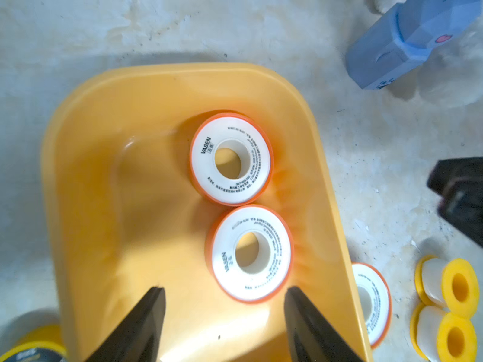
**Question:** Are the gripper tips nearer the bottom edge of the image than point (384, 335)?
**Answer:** No

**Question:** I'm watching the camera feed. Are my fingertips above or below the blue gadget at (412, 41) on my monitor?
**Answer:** Below

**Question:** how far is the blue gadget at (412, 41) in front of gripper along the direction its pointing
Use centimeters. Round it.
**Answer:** 16cm

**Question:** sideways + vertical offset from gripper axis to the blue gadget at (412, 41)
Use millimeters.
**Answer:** Right: 174mm, up: 113mm

